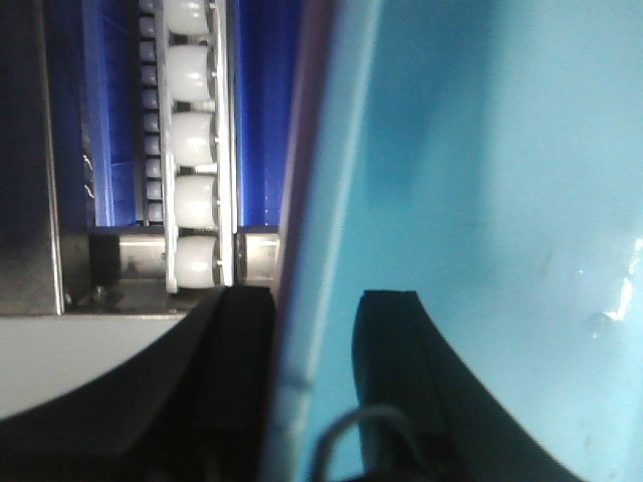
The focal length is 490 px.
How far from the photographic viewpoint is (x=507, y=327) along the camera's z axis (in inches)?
7.83

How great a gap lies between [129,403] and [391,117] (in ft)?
0.451

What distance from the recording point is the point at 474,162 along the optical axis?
182 millimetres

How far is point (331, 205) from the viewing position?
11.8 centimetres

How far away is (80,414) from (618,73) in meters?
0.201

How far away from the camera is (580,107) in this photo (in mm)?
186

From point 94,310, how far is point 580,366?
250 mm

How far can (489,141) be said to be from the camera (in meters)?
0.182

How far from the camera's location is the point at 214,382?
84 mm

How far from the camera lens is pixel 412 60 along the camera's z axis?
0.579ft

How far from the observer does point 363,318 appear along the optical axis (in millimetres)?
103

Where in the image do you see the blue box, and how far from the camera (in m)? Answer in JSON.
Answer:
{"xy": [482, 151], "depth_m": 0.182}

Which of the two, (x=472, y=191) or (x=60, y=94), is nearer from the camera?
(x=472, y=191)

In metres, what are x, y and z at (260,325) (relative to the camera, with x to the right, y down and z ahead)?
(-0.010, 0.021, 0.099)

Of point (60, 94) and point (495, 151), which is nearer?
point (495, 151)

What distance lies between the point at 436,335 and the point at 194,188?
0.205 m

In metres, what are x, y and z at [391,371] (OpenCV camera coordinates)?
(0.014, 0.026, 0.085)

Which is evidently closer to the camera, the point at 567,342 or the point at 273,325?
the point at 273,325

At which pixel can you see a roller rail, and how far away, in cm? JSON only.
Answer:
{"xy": [191, 131], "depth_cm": 27.1}
